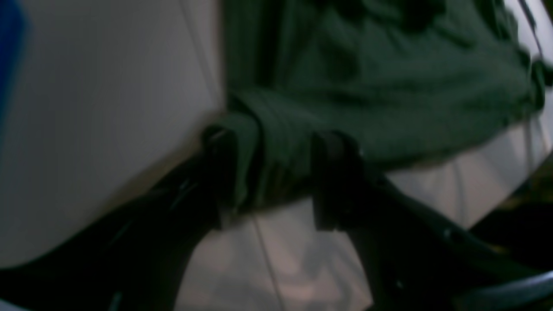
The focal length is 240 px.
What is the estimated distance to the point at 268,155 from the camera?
0.16 metres

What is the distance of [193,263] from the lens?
0.493 feet

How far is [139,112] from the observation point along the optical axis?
154mm

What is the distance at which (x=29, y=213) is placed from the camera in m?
0.12

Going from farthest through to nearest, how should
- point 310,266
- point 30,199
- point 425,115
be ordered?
1. point 425,115
2. point 310,266
3. point 30,199

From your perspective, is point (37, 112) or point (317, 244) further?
point (317, 244)

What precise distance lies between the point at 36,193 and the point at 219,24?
0.16m

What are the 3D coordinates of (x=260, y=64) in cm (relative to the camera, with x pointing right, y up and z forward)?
(-1.6, 7.7, 19.2)

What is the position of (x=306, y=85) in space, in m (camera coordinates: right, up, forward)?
(0.021, 0.060, 0.193)

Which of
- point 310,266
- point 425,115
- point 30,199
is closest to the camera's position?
point 30,199

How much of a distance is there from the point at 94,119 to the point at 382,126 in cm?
22.0

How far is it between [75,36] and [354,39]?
0.704ft

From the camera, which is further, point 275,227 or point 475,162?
point 475,162

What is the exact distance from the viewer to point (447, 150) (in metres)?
0.25

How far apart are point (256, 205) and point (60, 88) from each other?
0.14m

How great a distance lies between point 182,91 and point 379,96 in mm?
171

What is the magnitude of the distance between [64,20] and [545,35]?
0.77 m

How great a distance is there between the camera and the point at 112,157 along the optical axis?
0.472ft

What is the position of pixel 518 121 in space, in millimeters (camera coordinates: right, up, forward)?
(351, 55, 341)

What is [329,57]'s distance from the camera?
20.5cm

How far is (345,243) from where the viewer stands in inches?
7.70

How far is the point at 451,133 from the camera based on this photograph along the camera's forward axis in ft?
0.83

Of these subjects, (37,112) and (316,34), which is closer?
(37,112)
